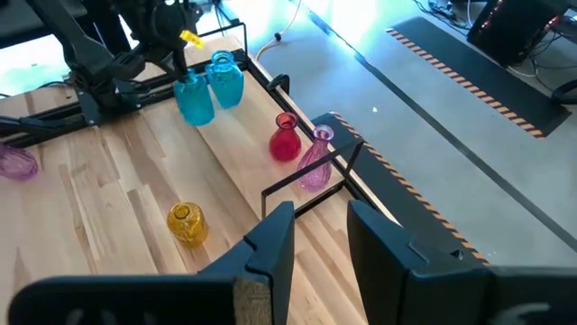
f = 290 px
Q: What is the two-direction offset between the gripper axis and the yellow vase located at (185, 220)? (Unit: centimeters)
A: It's 19 cm left and 21 cm down in the gripper's frame.
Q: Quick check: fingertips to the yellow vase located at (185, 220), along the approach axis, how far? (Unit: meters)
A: 0.32 m more.
